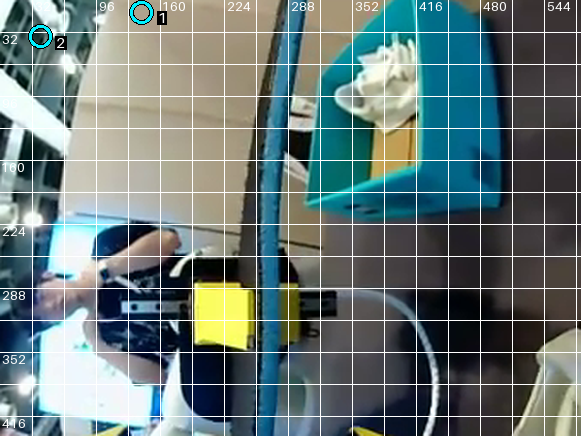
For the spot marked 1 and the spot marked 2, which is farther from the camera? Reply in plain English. Comparing the spot marked 1 with the spot marked 2, the object at greater depth is the spot marked 2.
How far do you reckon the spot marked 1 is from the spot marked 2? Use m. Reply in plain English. As the crow flies, the spot marked 1 to the spot marked 2 is 4.649 m.
